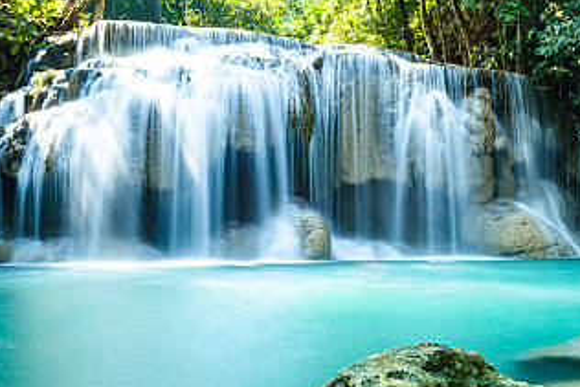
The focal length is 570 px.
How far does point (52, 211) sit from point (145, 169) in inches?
65.1

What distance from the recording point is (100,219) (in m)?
10.5

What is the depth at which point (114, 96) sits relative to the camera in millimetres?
10913

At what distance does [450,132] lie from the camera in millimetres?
12481

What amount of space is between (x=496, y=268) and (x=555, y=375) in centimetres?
655

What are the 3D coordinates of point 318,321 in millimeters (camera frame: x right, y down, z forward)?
(241, 1051, 4597)

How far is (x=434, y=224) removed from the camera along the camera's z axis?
1199cm

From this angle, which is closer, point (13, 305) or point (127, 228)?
point (13, 305)

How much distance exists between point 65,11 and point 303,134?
688cm

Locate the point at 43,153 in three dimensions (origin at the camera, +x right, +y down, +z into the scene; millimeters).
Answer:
(-4023, -631, 10414)

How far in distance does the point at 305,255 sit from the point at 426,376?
27.7 ft

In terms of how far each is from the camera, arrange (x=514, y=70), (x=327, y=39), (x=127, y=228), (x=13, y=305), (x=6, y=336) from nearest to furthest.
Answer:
(x=6, y=336) → (x=13, y=305) → (x=127, y=228) → (x=514, y=70) → (x=327, y=39)

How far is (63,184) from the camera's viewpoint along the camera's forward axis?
10392 mm

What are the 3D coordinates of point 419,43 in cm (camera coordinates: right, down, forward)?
(447, -513, 1941)

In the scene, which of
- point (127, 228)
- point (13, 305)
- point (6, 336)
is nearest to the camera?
point (6, 336)

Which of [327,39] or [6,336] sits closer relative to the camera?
[6,336]

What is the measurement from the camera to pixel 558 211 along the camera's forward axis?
13010 millimetres

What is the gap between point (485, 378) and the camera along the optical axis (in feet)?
6.95

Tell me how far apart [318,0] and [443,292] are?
56.1 feet

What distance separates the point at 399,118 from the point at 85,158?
6.24 m

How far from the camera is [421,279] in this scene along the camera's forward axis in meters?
7.46

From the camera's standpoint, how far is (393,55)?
1342 cm

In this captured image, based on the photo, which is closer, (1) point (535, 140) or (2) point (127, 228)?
(2) point (127, 228)
